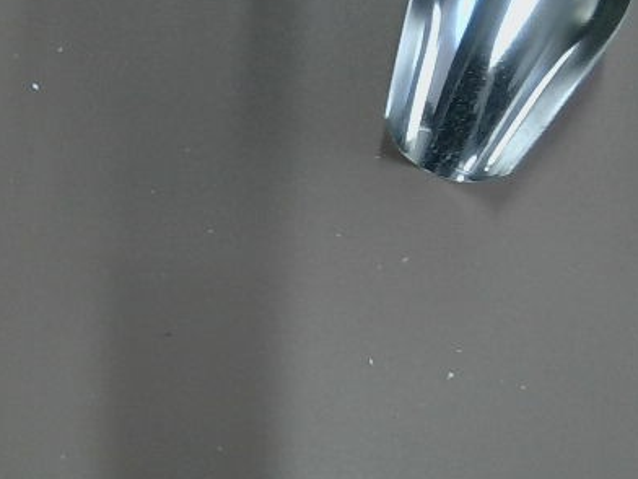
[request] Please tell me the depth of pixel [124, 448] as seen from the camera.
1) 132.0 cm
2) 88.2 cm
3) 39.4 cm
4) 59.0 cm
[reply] 3) 39.4 cm
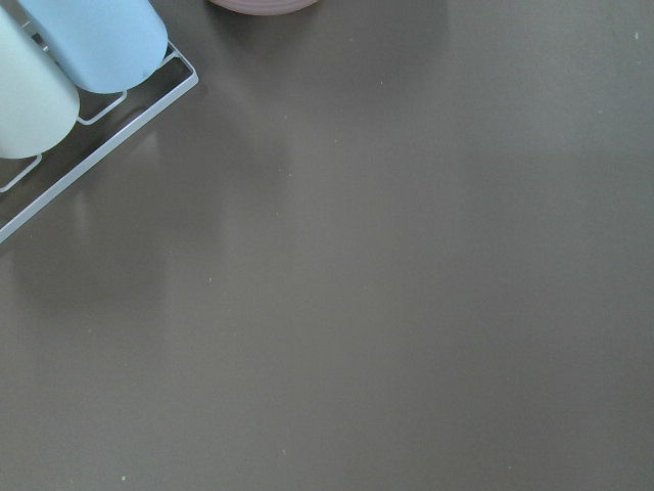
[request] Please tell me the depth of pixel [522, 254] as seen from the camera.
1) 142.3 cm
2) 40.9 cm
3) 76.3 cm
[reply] 2) 40.9 cm
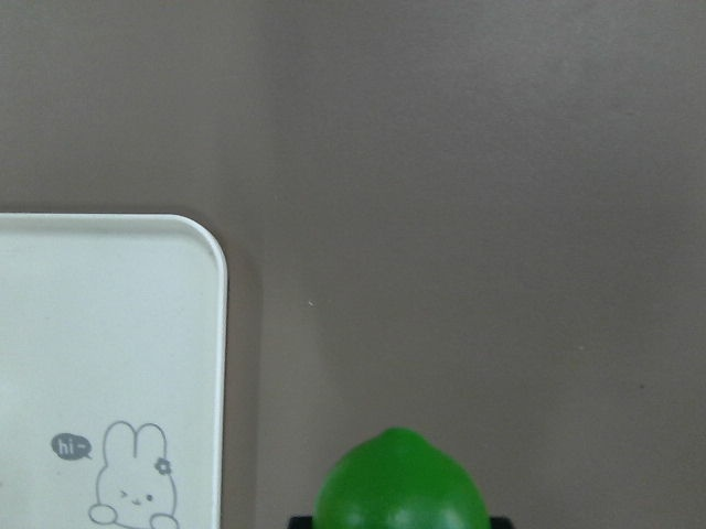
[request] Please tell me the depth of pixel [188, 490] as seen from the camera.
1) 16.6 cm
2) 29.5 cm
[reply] 2) 29.5 cm
